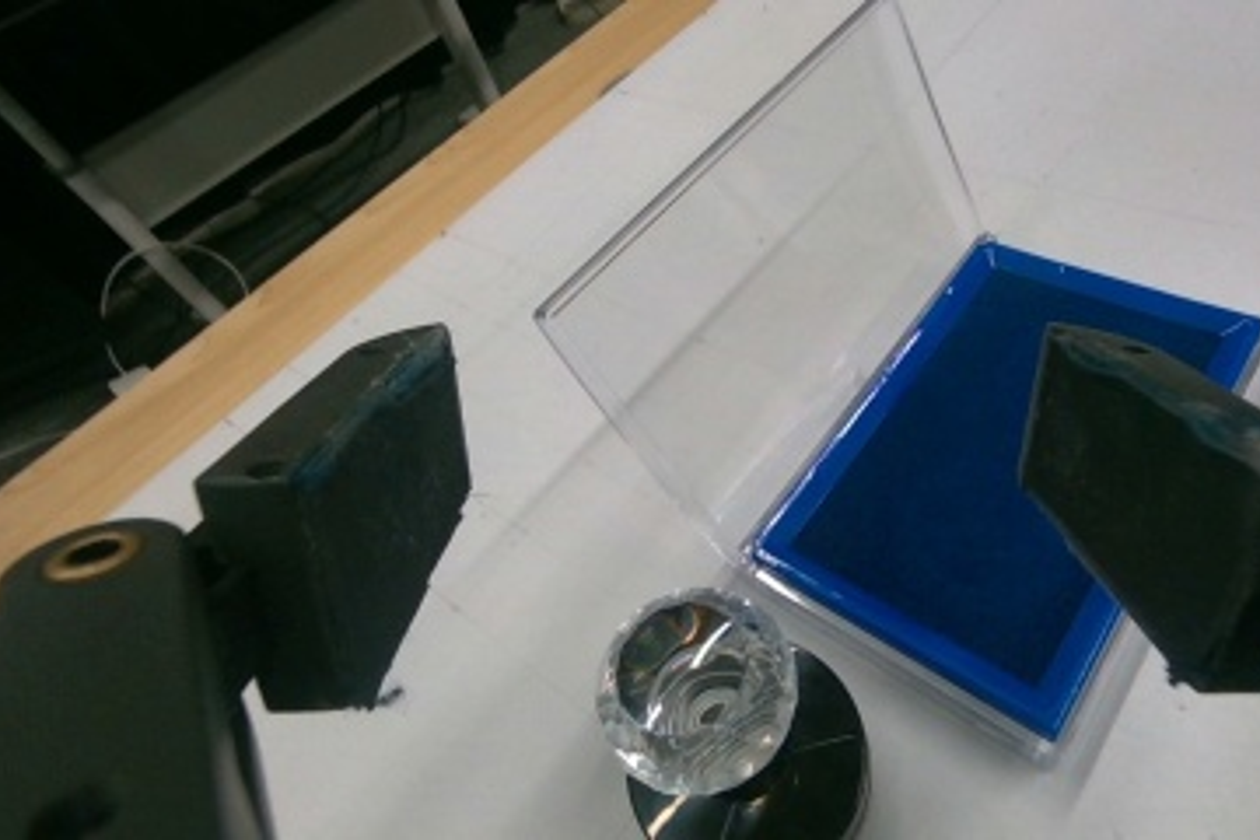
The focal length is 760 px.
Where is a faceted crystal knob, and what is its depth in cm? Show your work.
Pixel: (698, 684)
Edge pixels: (696, 589), (696, 792)
Size in pixels = 792 - 589 = 203 px
Actual size: about 3.2 cm
Distance from the camera = focal length * actual size / size in pixels = 760 * 3.2 / 203 = 12.0 cm
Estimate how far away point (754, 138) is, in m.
0.186
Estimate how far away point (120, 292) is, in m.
1.360
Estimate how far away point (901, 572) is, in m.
0.187
